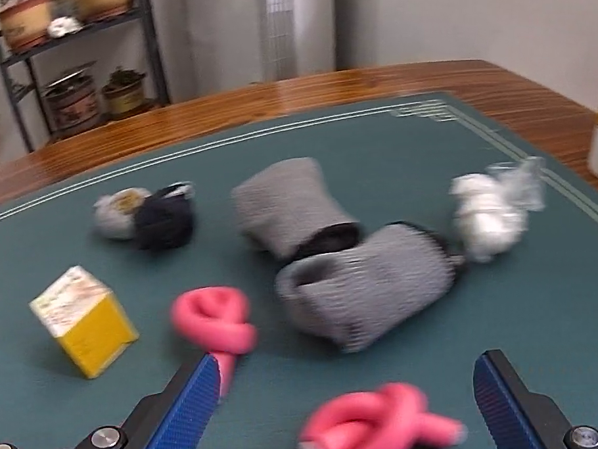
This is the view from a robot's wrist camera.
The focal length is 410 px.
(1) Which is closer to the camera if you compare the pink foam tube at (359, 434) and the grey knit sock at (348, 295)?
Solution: The pink foam tube.
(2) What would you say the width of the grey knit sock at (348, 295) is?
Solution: 2 in.
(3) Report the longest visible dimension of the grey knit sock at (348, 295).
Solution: 4 in.
